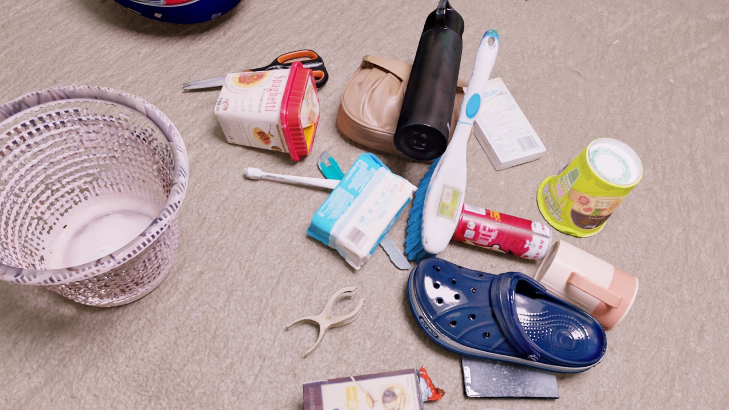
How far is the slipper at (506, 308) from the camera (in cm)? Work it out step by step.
Opposite edges: (408, 300), (606, 336)
Real span across the view: about 24.4 cm
Apparent span = sqrt((606 - 408)^2 + (336 - 300)^2) = 201 px
Focal length: about 520 px
Distance from the camera = focal length * real span / apparent span = 520 * 24.4 / 201 = 63.1 cm
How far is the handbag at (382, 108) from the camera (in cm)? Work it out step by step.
Opposite edges: (341, 92), (455, 125)
Real span across the view: about 17.9 cm
Apparent span = sqrt((455 - 341)^2 + (125 - 92)^2) = 119 px
Distance from the camera = focal length * real span / apparent span = 520 * 17.9 / 119 = 78.2 cm
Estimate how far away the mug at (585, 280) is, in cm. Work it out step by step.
Opposite edges: (547, 254), (629, 310)
Real span across the view: about 12.7 cm
Apparent span = sqrt((629 - 547)^2 + (310 - 254)^2) = 99 px
Distance from the camera = focal length * real span / apparent span = 520 * 12.7 / 99 = 66.7 cm
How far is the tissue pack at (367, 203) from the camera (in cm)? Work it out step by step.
Opposite edges: (359, 156), (359, 268)
Real span across the view: about 15.0 cm
Apparent span = 268 - 156 = 112 px
Distance from the camera = focal length * real span / apparent span = 520 * 15.0 / 112 = 69.6 cm
